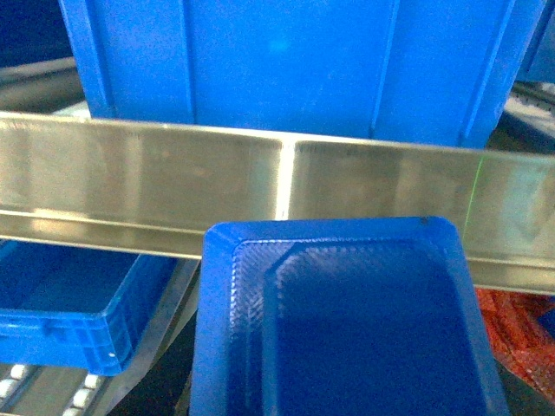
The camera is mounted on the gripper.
Estimate the distance from the camera to the spot at pixel (247, 61). Round it.
Answer:
24 cm or so.
So how far away from us is the spot at pixel (182, 14) in this picture? Round it.
Answer:
It's about 23 cm away.
From the viewpoint of this shot, is the spot at pixel (489, 49) under 40 cm away? (Y/N)
Answer:
Y
Can you tell how far the spot at pixel (457, 79) is from the camera? Round it.
Answer:
About 23 cm.
Work out how far the spot at pixel (394, 260) is from the camera's viewpoint. Round it.
Answer:
6 cm from the camera.
What distance separates the spot at pixel (126, 55) from the camera? Round it.
Answer:
Close to 24 cm.
